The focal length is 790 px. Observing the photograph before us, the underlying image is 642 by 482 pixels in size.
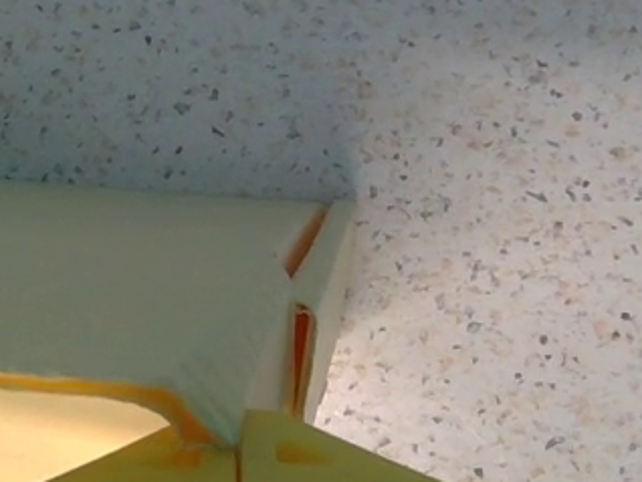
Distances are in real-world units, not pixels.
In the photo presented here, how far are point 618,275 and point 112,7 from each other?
0.15 metres

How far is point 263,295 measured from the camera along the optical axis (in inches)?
4.53

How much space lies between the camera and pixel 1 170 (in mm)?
222

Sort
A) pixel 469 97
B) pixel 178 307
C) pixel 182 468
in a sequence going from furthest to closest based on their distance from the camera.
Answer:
pixel 469 97 → pixel 178 307 → pixel 182 468

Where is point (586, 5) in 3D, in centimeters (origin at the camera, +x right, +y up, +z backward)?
(6.7, 6.0, -20.4)

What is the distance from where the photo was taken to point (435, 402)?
223 millimetres

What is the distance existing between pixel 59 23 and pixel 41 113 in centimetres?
2.7

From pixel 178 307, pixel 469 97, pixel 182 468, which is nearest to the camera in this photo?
pixel 182 468

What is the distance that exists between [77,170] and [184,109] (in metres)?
0.04

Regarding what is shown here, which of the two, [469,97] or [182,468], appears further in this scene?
[469,97]

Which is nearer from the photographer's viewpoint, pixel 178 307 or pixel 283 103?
pixel 178 307

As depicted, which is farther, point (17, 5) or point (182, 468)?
point (17, 5)

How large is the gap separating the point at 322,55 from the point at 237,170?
0.04m

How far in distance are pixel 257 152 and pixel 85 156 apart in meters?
0.05

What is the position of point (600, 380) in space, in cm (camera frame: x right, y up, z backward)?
(7.2, -3.5, -21.9)

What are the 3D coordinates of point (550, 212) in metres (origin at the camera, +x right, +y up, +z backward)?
(0.059, 0.008, -0.213)

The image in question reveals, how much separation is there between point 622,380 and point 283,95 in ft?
0.38

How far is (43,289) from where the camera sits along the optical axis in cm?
10.8

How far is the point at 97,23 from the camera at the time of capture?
21.2 centimetres

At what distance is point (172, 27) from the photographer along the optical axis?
0.693 ft

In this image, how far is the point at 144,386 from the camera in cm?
8.4

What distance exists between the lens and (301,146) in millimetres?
214

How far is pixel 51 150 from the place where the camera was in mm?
219
